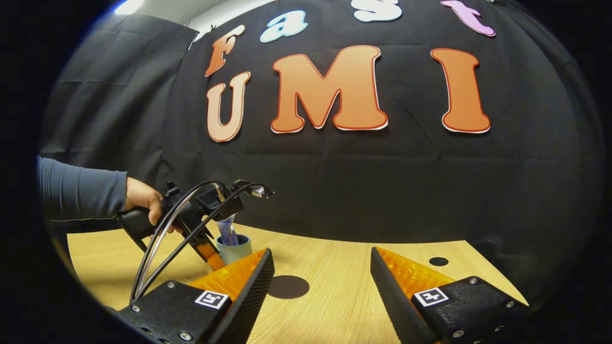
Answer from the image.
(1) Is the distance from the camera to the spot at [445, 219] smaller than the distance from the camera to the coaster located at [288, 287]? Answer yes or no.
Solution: No
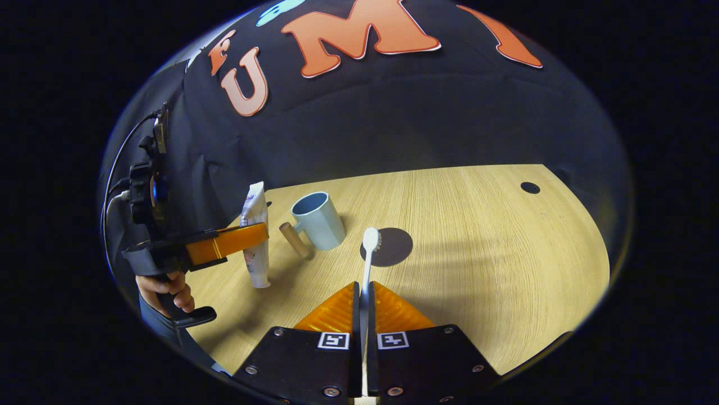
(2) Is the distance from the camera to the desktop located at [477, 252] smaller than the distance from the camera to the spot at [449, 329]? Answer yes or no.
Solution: No
